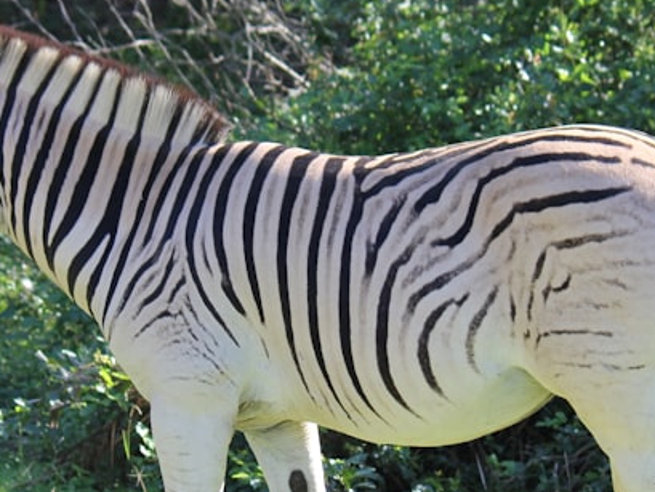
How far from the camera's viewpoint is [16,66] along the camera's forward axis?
11.2m

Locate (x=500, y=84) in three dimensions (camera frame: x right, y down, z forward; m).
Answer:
(0.90, -0.84, 16.64)

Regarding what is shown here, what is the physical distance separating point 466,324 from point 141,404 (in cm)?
611

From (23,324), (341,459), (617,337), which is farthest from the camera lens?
(23,324)

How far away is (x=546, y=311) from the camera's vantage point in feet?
30.7

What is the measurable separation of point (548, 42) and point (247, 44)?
5064mm

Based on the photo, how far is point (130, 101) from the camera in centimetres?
1105

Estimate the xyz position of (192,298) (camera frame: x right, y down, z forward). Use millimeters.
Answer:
(-441, 173, 10468)

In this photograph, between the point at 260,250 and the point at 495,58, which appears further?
the point at 495,58

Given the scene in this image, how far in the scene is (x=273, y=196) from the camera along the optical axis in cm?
1053

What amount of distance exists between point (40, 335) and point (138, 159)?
23.1 ft

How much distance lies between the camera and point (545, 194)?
31.1 ft

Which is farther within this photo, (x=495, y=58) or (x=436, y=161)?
(x=495, y=58)

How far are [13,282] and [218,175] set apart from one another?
841 cm

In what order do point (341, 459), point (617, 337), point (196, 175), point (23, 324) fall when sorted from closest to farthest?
point (617, 337), point (196, 175), point (341, 459), point (23, 324)

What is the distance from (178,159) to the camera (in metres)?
11.0

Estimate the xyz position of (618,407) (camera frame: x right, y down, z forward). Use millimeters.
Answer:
(838, 465, 9204)

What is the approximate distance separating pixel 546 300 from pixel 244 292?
4.56 ft

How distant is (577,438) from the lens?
14.7 meters

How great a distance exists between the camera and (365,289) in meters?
10.00

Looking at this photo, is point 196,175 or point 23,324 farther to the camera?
point 23,324

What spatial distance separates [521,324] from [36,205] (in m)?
2.29

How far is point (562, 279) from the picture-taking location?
929cm
